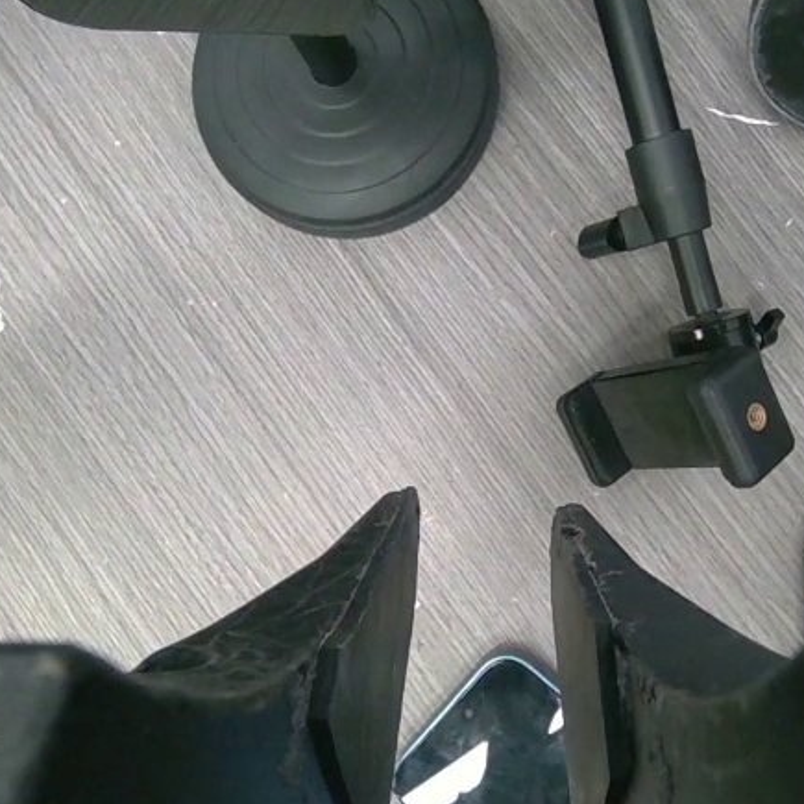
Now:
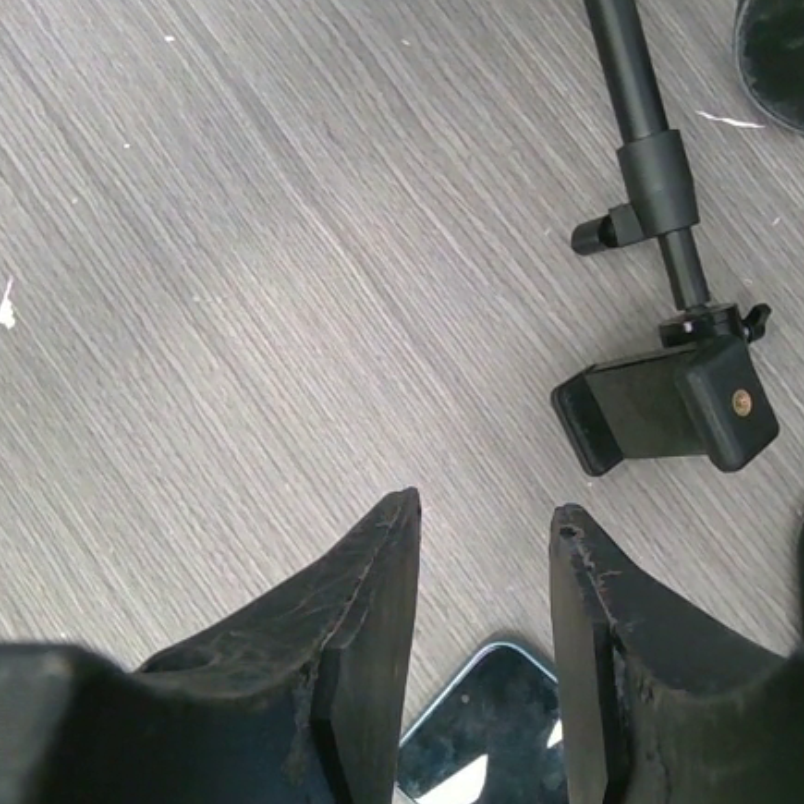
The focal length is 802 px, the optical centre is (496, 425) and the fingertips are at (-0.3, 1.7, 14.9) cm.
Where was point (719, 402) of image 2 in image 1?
[733, 416]
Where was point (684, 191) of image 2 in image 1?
[696, 193]
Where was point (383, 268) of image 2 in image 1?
[383, 271]
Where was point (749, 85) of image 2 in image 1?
[763, 82]
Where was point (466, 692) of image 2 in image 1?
[470, 706]
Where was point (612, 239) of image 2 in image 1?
[621, 243]
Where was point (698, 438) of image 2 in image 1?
[710, 451]
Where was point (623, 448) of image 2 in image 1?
[631, 457]
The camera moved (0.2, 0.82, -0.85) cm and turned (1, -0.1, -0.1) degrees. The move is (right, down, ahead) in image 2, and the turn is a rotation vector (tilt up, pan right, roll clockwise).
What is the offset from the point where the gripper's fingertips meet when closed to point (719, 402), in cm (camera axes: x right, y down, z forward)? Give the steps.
In image 1: (733, 416)
Lens distortion: small
Corrected for the turn = (733, 416) rotated by (-1, 0.1, 0.1) degrees = (735, 430)
Disparity in y = 430 - 402 = 28 px
Pixels from centre = 430 - 425 = 5 px
Depth = (focal length · move down - pixels from centre · move ahead) / disparity = (802 · 0.82 - 5 · (-0.85)) / 28 = (657.64 - (-4.25)) / 28 = 661.89 / 28 = 23.6 cm
Right of the camera = (x - centre x) · depth / focal length = (719 - 496) · 23.6 / 802 = 6.6 cm
Down from the camera = (y - centre y) · depth / focal length = (402 - 425) · 23.6 / 802 = -0.7 cm
Offset = (right, down, depth) - fingertips = (6.6, -0.7, 23.6) - (-0.3, 1.7, 14.9) = (6.9, -2.4, 8.7) cm
Between the fingers? no
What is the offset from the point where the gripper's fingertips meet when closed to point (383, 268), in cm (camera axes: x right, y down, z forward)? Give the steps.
In image 1: (383, 271)
Lens distortion: small
Corrected for the turn = (383, 271) rotated by (-1, 0.1, 0.1) degrees = (385, 285)
Disparity in y = 285 - 268 = 17 px
Pixels from centre = 285 - 425 = -140 px
Depth = (focal length · move down - pixels from centre · move ahead) / disparity = (802 · 0.82 - (-140) · (-0.85)) / 17 = (657.64 - 119) / 17 = 538.64 / 17 = 31.7 cm
Right of the camera = (x - centre x) · depth / focal length = (383 - 496) · 31.7 / 802 = -4.5 cm
Down from the camera = (y - centre y) · depth / focal length = (268 - 425) · 31.7 / 802 = -6.2 cm
Offset = (right, down, depth) - fingertips = (-4.5, -6.2, 31.7) - (-0.3, 1.7, 14.9) = (-4.2, -7.9, 16.8) cm
Between the fingers? no
